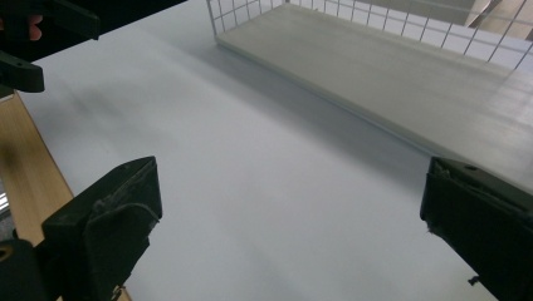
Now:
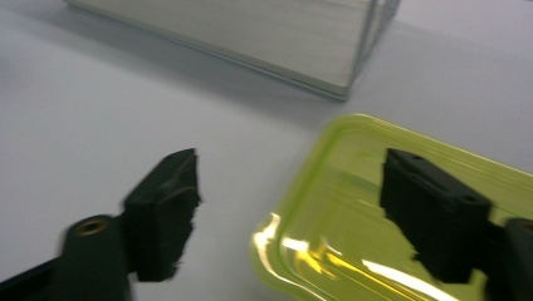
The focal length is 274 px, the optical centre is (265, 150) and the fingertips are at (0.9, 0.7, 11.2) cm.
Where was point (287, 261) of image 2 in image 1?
out of view
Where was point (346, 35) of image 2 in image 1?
[527, 121]
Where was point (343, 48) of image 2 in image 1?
[525, 136]
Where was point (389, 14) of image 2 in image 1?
out of view
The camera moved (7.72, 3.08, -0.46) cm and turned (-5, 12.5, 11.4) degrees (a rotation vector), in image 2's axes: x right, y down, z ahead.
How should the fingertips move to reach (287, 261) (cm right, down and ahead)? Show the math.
In image 1: out of view, so can't triangulate
Depth by eye ≈ 17.1 cm
Right of the camera = (x − centre x) × depth ÷ focal length = (287 − 265) × 17.1 ÷ 274 = 1.4 cm
Down from the camera = (y − centre y) × depth ÷ focal length = (261 − 150) × 17.1 ÷ 274 = 6.9 cm
From the fingertips = (right, down, depth) − fingertips = (1.4, 6.9, 17.1) − (0.9, 0.7, 11.2) = (0.5, 6.2, 5.9) cm
Would the fingertips close on that exact spot? no
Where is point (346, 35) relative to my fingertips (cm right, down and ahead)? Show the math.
In image 1: (527, 121)
Lens distortion: small
With the camera's turn undone = (527, 121) rotated by (5, -12.5, -11.4) degrees = (424, 64)
Parallax in x = 424 − 346 = 78 px
Pixels from centre = 424 − 265 = 159 px
Depth = (focal length × move right − pixels from centre × move ahead) ÷ parallax = (274 × 7.72 − 159 × (-0.46)) ÷ 78 = (2115.28 − (-73.14)) ÷ 78 = 2188.42 ÷ 78 = 28.1 cm
Right of the camera = (x − centre x) × depth ÷ focal length = (346 − 265) × 28.1 ÷ 274 = 8.3 cm
Down from the camera = (y − centre y) × depth ÷ focal length = (35 − 150) × 28.1 ÷ 274 = -11.8 cm
From the fingertips = (right, down, depth) − fingertips = (8.3, -11.8, 28.1) − (0.9, 0.7, 11.2) = (7.4, -12.5, 16.9) cm
Would the fingertips close on that exact spot? no
